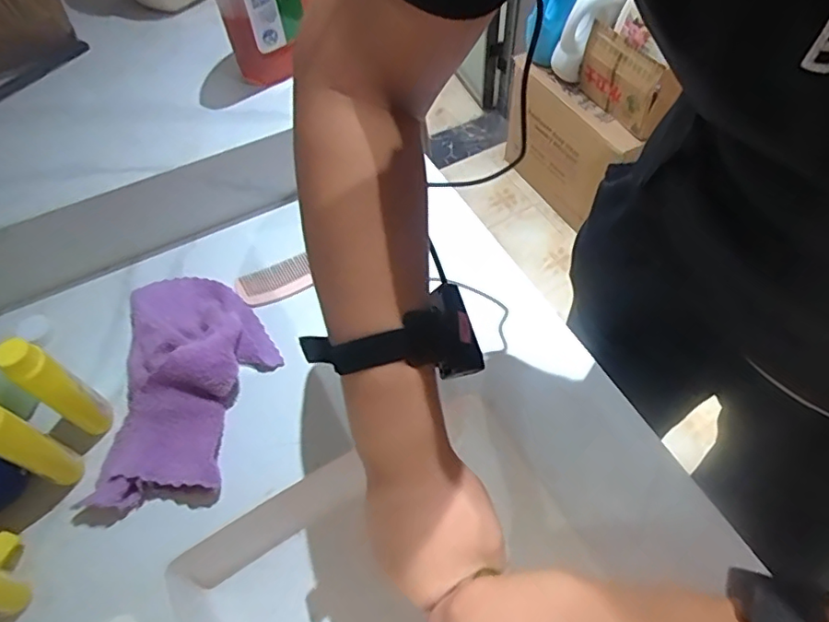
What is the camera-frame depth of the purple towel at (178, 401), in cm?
54.4
